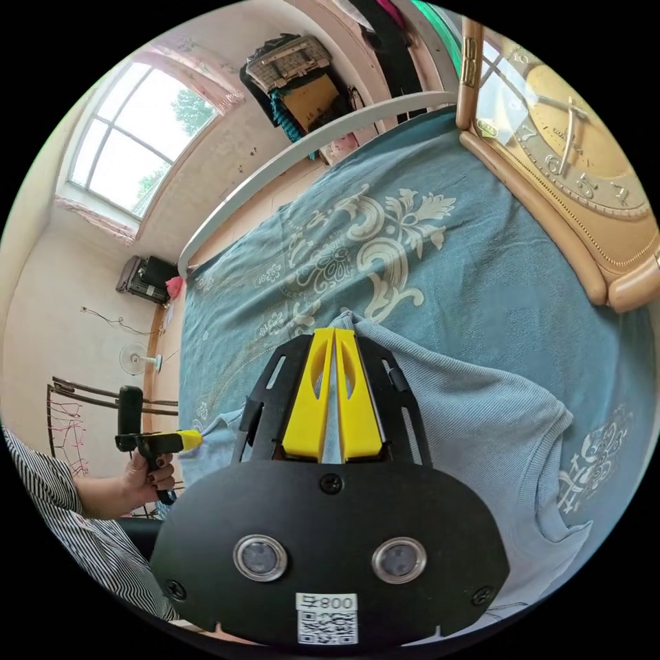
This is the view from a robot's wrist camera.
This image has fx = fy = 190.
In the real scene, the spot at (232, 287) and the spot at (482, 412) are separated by 60.7 cm, point to point.
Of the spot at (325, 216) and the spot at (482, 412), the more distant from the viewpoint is the spot at (325, 216).
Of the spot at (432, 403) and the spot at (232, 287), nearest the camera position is the spot at (432, 403).
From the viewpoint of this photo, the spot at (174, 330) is 270.2 cm away.
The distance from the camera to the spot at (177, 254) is 315.5 cm.
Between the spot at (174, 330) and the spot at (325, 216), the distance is 358.4 cm.
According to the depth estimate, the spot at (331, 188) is 39.6 cm from the camera.
